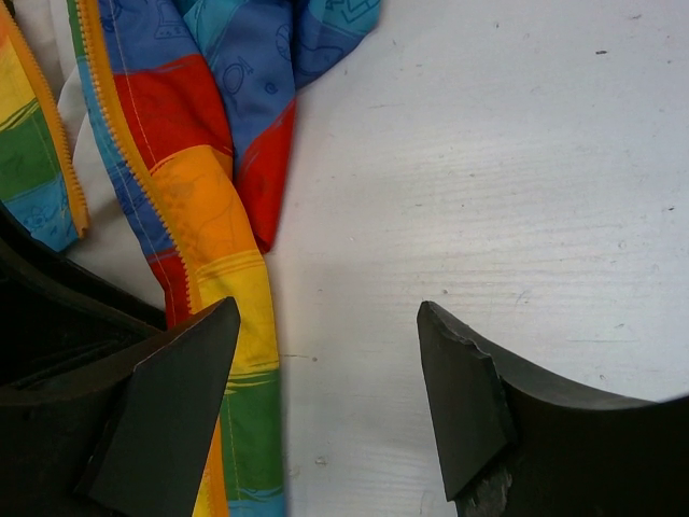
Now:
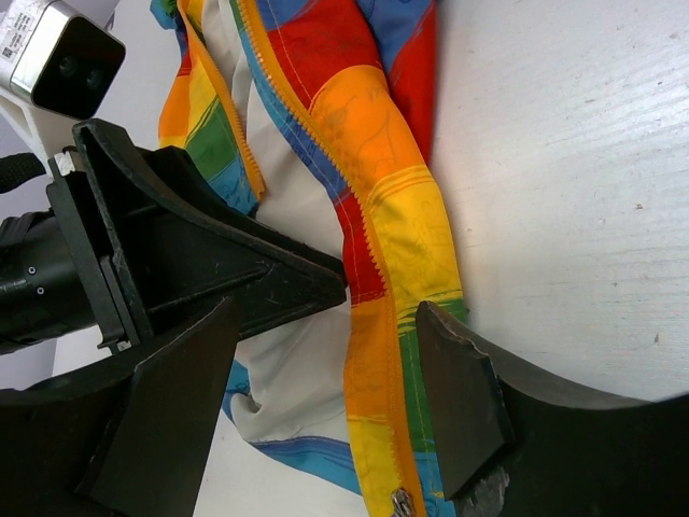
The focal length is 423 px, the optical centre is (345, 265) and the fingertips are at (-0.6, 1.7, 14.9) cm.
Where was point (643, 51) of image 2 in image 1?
[454, 179]
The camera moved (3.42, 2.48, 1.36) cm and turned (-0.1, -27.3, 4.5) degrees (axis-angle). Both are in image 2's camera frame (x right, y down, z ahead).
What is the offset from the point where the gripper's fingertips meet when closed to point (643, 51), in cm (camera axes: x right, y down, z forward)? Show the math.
In image 1: (454, 179)
Lens distortion: small
With the camera's turn undone = (454, 179) rotated by (0.1, 27.3, -4.5) degrees = (712, 133)
Parallax in y = 133 - 51 = 82 px
Pixels from centre = 133 - 265 = -132 px
Depth = (focal length * move down - pixels from centre * move ahead) / parallax = (423 * 2.48 - (-132) * 1.36) / 82 = (1049.04 - (-179.52)) / 82 = 1228.56 / 82 = 15.0 cm
Right of the camera: about 10.7 cm
Down from the camera: about -7.7 cm
From the fingertips = (right, down, depth) - fingertips = (10.7, -7.7, 15.0) - (-0.6, 1.7, 14.9) = (11.3, -9.4, 0.1) cm
Between the fingers? no
